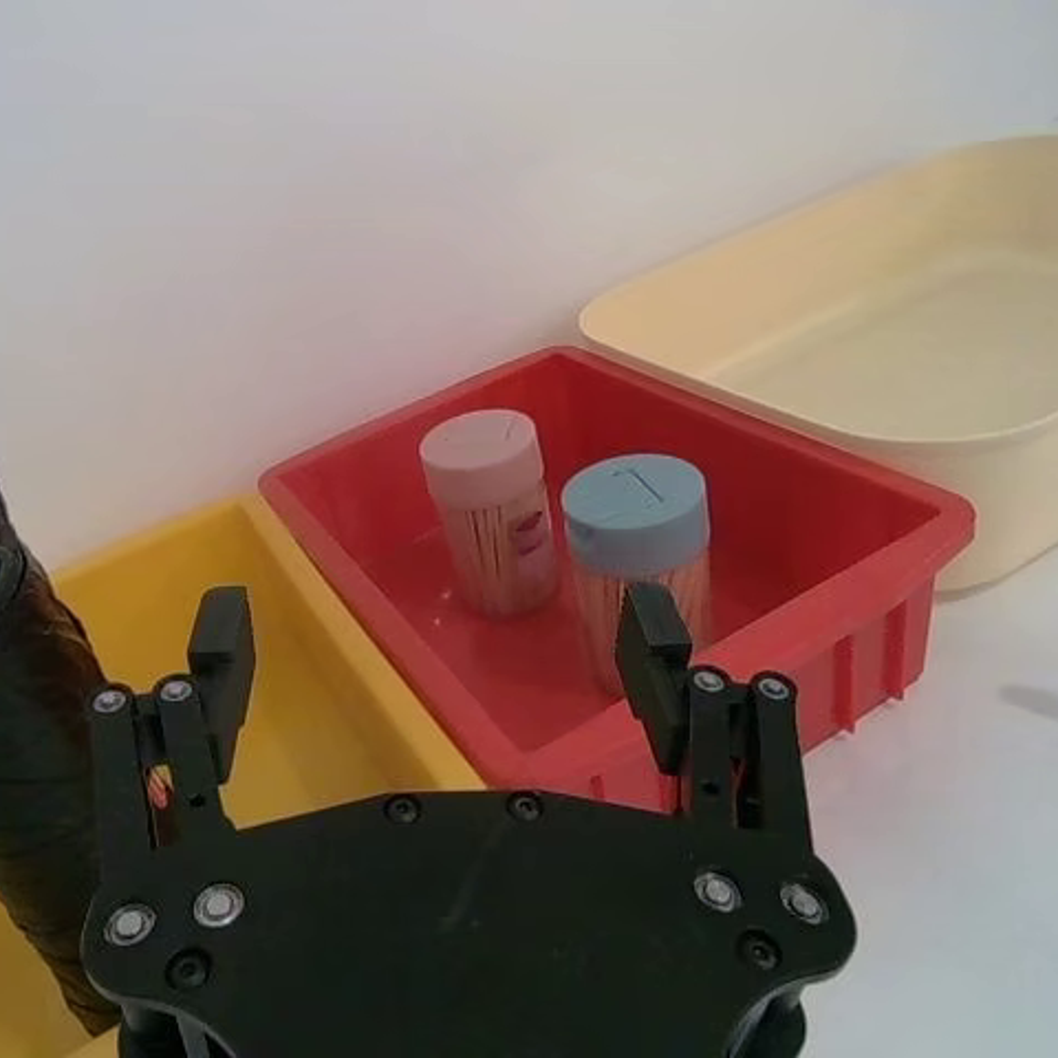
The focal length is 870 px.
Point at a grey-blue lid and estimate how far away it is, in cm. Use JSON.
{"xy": [633, 508], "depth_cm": 28.6}
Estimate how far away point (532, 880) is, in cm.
10.7
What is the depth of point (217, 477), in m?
0.433
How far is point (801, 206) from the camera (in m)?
0.540
